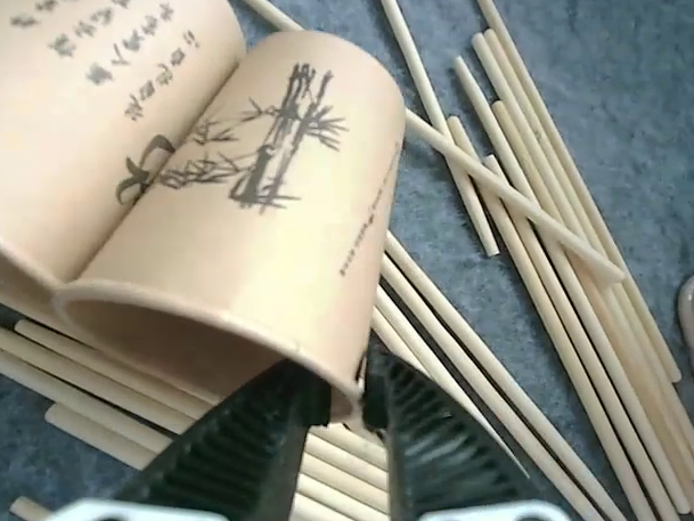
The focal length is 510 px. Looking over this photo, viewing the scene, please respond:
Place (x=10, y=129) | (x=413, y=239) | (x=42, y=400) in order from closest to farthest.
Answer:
1. (x=10, y=129)
2. (x=42, y=400)
3. (x=413, y=239)

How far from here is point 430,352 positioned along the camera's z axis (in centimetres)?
17.8

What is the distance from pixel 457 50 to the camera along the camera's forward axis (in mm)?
220

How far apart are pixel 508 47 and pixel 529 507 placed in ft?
0.65

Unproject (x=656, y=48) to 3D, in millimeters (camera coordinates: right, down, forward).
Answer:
(151, -103, 246)

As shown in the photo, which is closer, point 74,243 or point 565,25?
point 74,243

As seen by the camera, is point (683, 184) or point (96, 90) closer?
point (96, 90)

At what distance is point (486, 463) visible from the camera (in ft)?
0.29

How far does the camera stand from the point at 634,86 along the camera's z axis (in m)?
0.24

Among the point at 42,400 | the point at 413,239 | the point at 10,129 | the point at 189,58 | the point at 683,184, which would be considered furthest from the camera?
the point at 683,184

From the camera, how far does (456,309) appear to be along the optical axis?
188 millimetres

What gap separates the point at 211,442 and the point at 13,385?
0.10m

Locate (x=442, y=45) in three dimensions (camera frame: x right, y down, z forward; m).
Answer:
(0.041, -0.092, 0.219)

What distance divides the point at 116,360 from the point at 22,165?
75 millimetres

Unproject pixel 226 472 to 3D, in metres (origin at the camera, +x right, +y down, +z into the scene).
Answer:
(-0.020, 0.035, 0.086)

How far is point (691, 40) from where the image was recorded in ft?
0.83

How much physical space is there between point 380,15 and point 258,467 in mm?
190

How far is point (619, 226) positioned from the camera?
0.700 feet

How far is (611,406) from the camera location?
186mm

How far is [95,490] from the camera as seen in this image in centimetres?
15.0

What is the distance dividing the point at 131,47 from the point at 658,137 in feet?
0.72

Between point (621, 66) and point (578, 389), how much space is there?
0.15 metres

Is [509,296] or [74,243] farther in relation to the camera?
[509,296]
